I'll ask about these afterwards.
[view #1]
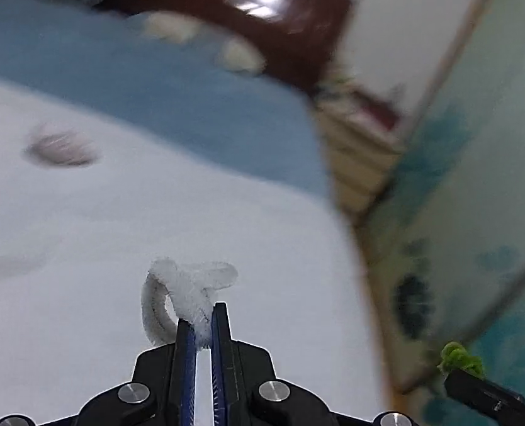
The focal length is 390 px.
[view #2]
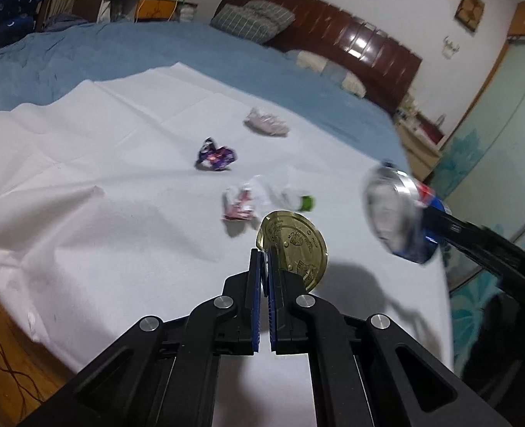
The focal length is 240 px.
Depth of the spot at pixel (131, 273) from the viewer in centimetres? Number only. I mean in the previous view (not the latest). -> 35.7
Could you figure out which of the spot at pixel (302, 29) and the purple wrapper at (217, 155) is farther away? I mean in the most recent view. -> spot at pixel (302, 29)
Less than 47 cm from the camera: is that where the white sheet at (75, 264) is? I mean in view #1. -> Yes
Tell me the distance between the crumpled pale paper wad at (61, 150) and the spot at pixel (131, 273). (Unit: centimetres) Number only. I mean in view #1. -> 24.4
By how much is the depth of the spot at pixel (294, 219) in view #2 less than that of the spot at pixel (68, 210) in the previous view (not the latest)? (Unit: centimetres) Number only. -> 24.9
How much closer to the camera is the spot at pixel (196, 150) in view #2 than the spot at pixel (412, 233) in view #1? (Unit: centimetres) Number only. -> 143.9
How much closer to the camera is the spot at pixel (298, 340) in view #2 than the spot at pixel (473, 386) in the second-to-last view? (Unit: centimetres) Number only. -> 12.3
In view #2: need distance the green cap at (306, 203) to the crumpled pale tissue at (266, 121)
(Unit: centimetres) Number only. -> 22.9
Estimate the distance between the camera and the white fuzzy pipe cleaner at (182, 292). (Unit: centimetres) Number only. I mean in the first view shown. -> 12.3
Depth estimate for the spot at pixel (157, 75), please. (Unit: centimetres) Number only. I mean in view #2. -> 50.1
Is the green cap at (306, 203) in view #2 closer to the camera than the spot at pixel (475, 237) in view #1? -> Yes
